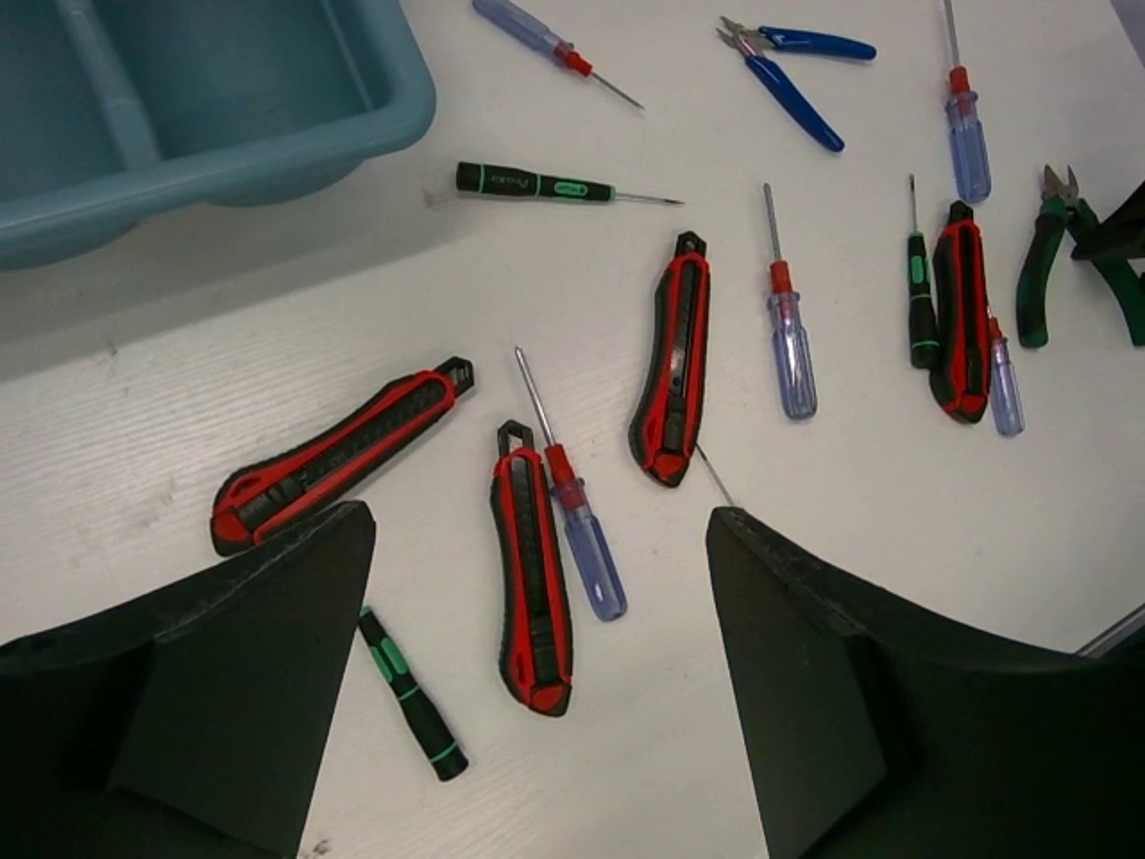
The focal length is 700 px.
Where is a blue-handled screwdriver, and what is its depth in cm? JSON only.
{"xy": [582, 527], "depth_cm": 39.1}
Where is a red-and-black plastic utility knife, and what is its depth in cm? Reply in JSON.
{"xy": [539, 625], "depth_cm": 37.2}
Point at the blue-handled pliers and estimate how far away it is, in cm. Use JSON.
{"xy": [761, 40], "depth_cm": 48.5}
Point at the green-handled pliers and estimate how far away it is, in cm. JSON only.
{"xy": [1063, 213], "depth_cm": 51.2}
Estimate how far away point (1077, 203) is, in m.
0.520
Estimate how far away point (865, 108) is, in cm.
50.1
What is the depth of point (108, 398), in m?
0.354
